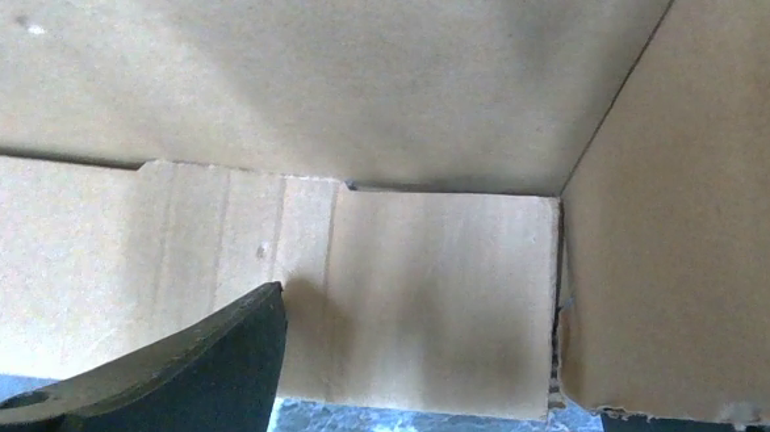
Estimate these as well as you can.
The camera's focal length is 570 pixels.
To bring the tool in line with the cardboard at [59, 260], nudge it left.
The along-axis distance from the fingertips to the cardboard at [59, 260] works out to 0.6 cm.
